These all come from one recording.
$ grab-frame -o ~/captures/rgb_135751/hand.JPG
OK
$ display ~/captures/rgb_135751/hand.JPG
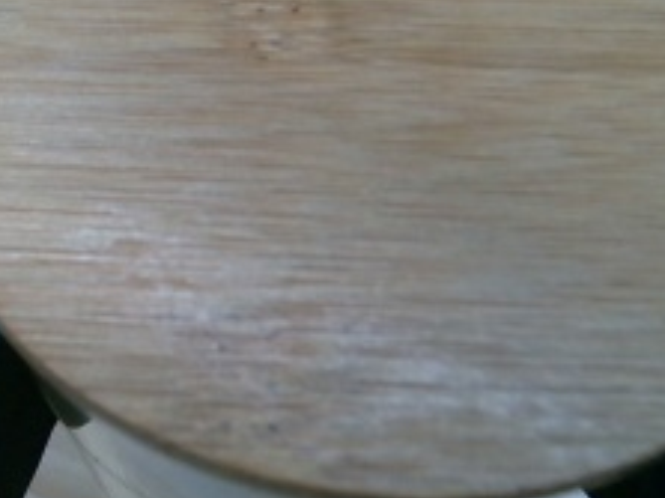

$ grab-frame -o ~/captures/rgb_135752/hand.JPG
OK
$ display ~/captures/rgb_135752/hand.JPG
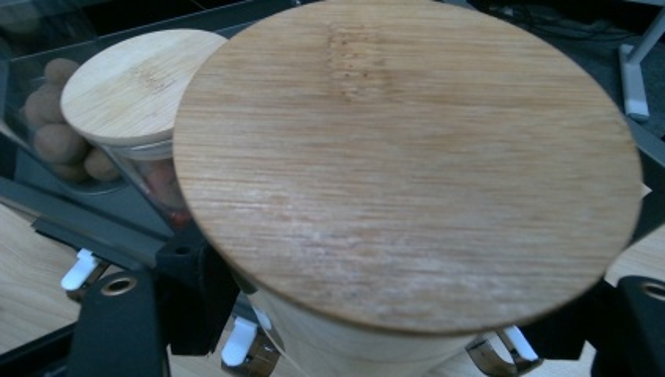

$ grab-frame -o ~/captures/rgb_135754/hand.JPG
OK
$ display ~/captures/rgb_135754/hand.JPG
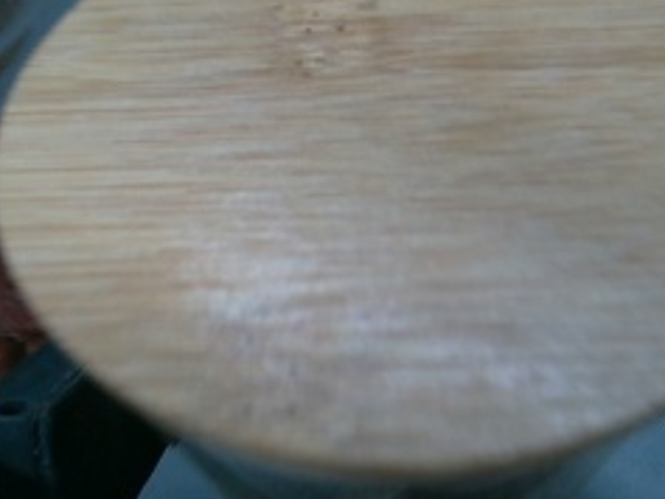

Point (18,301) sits 108 mm from the camera.
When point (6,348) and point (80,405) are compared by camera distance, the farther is point (6,348).
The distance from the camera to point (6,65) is 86 mm.
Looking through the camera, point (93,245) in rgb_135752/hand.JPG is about 191 mm away.
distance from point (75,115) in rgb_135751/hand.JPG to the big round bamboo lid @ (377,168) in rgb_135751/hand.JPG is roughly 32 mm
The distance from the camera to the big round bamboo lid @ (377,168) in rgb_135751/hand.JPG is 67 mm.
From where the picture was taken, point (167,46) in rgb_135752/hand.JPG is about 142 mm away.
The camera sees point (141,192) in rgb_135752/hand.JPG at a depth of 147 mm.
